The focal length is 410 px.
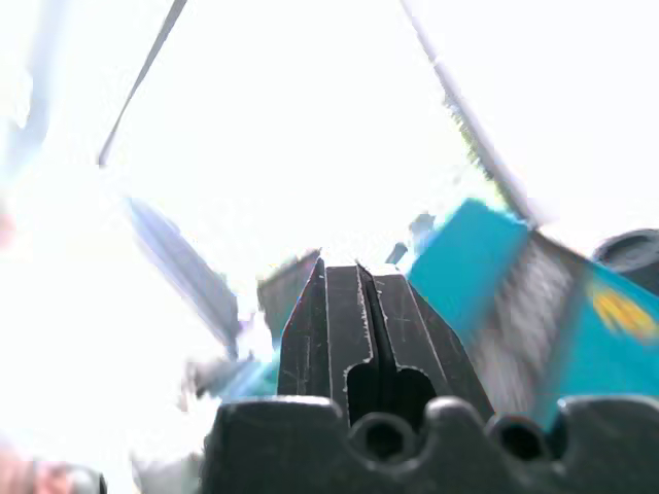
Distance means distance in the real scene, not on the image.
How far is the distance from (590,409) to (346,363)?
0.109 ft

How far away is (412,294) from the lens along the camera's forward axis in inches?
3.01

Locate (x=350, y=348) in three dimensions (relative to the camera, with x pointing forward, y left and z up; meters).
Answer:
(0.065, -0.004, -0.016)

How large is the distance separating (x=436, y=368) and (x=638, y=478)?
2.6 centimetres

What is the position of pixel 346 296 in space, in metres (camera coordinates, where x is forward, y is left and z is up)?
(0.074, -0.004, -0.009)

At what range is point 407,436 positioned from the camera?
2.22 inches

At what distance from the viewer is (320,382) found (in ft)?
0.201

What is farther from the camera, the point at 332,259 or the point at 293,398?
the point at 332,259

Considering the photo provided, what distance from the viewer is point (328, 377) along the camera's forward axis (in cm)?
6.1

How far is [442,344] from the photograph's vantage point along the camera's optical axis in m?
0.068

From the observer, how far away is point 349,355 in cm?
6.3

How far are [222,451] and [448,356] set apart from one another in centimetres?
3.7

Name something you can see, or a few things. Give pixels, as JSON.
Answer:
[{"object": "cyan box", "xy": [480, 263]}]

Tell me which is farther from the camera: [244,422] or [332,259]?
[332,259]

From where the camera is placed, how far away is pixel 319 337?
6.9 centimetres

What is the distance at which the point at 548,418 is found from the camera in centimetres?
11.7

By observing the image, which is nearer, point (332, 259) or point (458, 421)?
point (458, 421)
